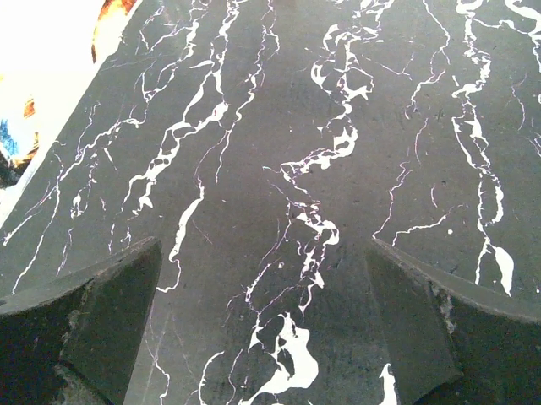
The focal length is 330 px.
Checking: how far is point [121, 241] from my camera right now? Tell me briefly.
The camera sees point [121, 241] at a depth of 9.1 in.
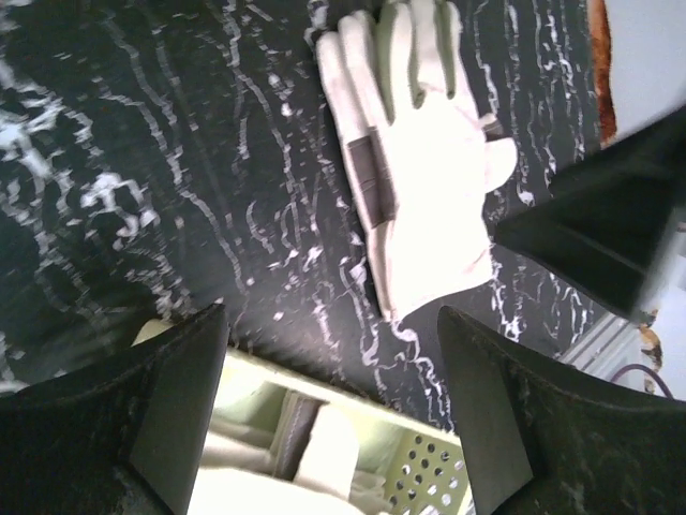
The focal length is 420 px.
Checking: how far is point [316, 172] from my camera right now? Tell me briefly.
The camera sees point [316, 172] at a depth of 12.9 in.
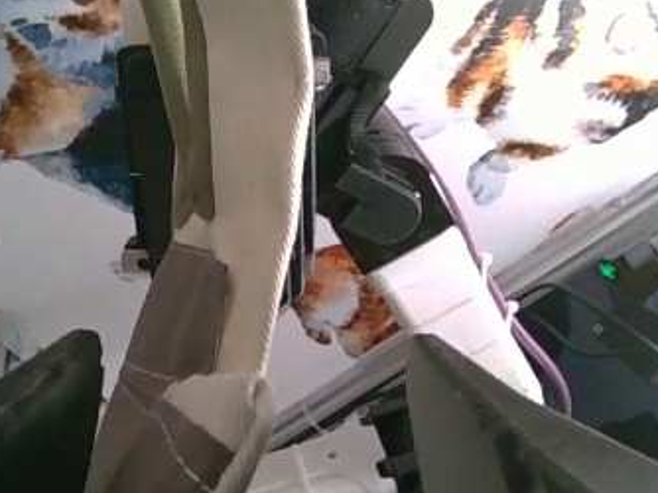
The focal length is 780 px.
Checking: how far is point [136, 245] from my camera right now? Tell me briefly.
The camera sees point [136, 245] at a depth of 12.6 in.
